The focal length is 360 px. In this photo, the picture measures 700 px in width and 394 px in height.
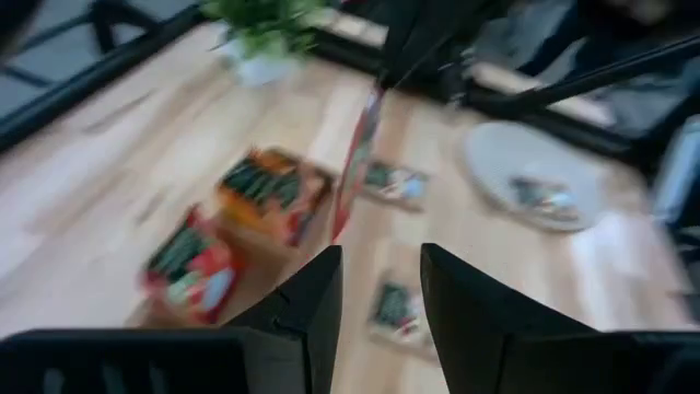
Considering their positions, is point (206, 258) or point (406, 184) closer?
point (206, 258)

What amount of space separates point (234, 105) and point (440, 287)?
0.421 m

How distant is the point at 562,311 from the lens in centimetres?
34.8

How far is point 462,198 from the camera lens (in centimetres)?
42.3

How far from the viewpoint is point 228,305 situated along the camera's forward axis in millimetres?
276

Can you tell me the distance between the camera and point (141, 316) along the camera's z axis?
0.723 feet

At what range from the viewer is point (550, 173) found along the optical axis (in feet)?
1.574

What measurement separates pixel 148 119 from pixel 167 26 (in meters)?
0.175

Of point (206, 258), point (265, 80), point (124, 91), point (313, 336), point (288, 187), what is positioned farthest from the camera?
point (265, 80)

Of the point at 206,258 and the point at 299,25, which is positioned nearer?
the point at 206,258

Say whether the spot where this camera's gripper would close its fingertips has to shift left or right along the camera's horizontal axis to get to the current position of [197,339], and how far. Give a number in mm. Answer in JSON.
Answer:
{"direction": "left", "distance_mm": 25}

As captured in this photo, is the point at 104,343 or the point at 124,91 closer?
the point at 104,343

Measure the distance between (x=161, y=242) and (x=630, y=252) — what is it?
51.9cm

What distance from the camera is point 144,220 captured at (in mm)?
314

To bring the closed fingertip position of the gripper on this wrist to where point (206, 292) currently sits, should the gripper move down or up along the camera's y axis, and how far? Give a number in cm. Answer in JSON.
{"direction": "down", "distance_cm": 4.7}

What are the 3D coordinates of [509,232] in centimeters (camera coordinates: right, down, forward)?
(17.9, 3.6, 40.4)

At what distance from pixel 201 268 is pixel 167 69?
1.098 feet

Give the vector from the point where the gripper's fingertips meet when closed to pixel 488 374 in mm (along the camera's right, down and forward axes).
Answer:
(15, 13, -45)

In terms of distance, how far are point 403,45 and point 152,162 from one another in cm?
30.6

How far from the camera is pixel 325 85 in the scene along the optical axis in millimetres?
517

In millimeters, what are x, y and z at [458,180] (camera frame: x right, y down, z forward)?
(133, -26, 444)

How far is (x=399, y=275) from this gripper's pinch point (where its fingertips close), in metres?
0.234

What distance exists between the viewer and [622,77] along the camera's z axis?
0.470 m

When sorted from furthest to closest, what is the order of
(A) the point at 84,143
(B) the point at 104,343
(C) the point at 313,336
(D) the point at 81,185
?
(A) the point at 84,143
(D) the point at 81,185
(C) the point at 313,336
(B) the point at 104,343

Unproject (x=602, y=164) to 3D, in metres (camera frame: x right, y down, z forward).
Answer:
(0.386, -0.056, 0.542)

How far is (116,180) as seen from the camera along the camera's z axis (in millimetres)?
335

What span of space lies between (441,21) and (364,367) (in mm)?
242
